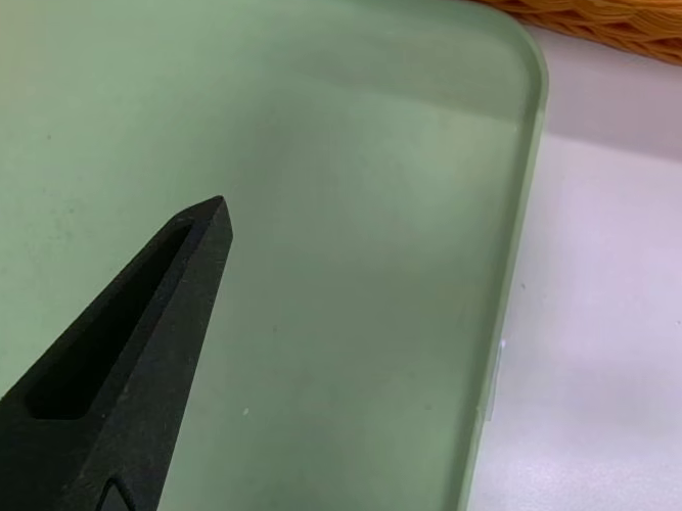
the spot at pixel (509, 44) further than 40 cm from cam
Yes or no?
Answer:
no
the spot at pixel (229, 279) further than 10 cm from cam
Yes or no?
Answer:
yes
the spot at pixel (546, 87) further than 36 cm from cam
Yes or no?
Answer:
no
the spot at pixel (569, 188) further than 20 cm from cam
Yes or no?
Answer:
yes
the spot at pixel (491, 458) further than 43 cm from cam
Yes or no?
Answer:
no
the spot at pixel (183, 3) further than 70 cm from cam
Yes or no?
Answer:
no
